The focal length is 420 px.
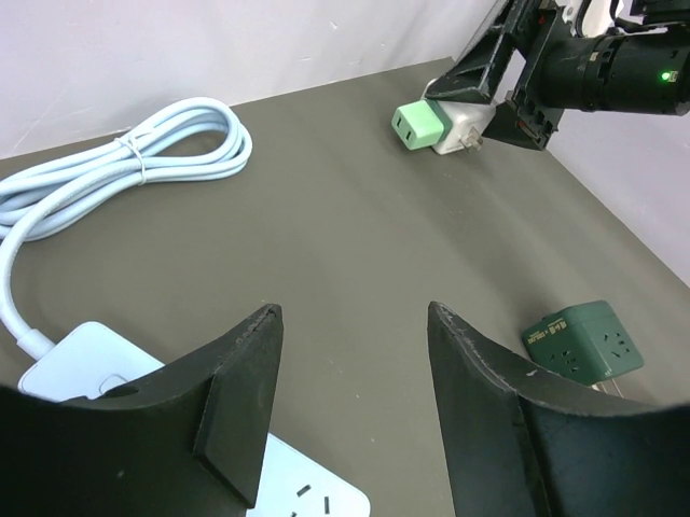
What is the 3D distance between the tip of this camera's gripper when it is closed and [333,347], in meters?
0.141

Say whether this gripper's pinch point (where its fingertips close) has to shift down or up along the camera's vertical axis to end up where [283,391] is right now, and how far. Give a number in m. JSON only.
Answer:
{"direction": "down", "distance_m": 0.061}

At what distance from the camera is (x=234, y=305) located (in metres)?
0.271

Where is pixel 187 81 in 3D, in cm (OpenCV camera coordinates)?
(-12.3, -13.3, 31.3)

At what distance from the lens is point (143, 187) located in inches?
11.37

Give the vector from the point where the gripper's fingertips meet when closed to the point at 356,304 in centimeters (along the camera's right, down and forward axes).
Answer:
(0.3, 1.4, 16.1)

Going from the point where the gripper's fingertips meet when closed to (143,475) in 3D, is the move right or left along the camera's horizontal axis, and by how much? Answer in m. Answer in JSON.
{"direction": "left", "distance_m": 0.030}

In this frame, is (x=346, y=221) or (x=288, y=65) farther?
(x=288, y=65)

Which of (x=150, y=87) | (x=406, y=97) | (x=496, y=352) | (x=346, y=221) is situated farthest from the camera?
(x=406, y=97)

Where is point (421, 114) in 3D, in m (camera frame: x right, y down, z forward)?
(0.068, -0.139, 0.404)

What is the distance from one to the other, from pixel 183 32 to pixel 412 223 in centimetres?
23.0

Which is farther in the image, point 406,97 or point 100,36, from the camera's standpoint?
point 406,97

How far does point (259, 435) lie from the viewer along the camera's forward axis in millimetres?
115

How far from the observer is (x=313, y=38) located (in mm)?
372

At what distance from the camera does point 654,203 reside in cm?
54.7

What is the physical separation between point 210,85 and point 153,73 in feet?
0.173

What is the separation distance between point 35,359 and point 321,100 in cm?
32.9

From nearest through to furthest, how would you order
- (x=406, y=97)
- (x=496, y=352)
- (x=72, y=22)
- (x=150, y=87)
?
(x=496, y=352), (x=72, y=22), (x=150, y=87), (x=406, y=97)

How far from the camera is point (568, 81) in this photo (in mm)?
340

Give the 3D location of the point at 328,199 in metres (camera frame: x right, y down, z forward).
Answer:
(-0.019, -0.050, 0.354)

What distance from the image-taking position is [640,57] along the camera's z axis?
0.299m

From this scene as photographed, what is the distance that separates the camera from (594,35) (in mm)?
367

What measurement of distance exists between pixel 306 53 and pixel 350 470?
34.3cm

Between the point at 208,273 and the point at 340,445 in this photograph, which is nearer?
the point at 340,445

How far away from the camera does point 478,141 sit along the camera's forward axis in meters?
0.445

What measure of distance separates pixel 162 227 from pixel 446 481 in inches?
9.75
